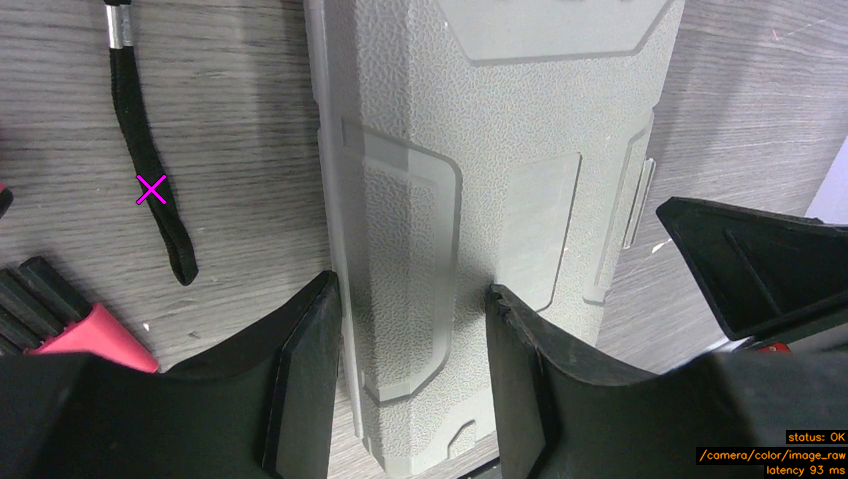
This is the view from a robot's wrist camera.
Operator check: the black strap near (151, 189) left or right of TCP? Left, as far as I can tell.
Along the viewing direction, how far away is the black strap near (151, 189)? The depth is 0.12 m.
